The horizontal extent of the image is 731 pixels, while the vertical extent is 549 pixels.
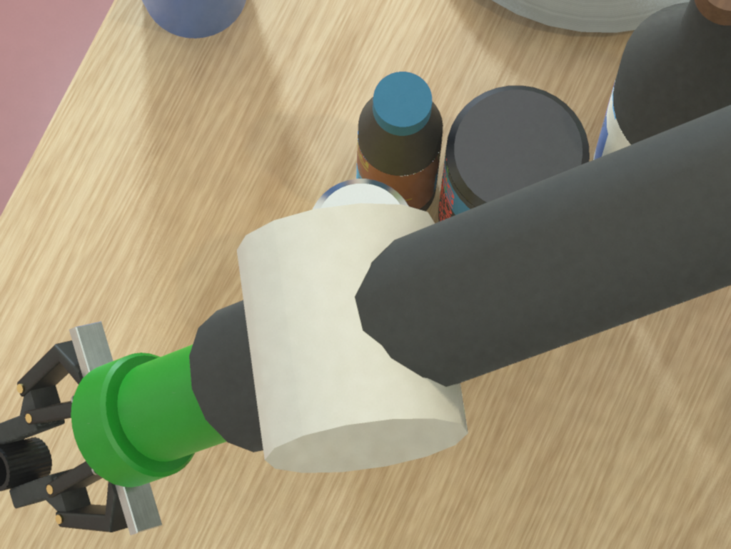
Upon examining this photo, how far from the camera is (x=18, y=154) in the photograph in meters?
2.38

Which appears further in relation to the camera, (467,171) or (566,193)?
(467,171)

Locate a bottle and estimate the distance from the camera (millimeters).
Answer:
(401, 139), 1376 millimeters

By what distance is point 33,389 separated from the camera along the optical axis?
1305mm

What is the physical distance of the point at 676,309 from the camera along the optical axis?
4.827ft

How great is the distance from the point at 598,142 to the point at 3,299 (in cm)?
33.5

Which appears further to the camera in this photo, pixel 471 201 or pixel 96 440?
pixel 471 201

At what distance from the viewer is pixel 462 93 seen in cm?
150.7

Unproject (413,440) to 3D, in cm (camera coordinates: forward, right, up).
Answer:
(115.1, 2.1, -7.1)

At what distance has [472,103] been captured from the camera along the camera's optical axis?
1390 millimetres

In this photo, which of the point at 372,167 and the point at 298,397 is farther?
the point at 372,167

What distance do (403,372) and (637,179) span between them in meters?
0.14

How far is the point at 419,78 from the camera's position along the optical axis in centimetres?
136.5

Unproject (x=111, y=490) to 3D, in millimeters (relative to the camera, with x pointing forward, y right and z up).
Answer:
(1272, -120, -102)

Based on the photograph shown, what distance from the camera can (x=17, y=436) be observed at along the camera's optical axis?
1.31 metres

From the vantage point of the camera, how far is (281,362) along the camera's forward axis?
1.13 meters

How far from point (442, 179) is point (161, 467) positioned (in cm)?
25.8

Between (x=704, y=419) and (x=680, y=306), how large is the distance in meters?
0.07
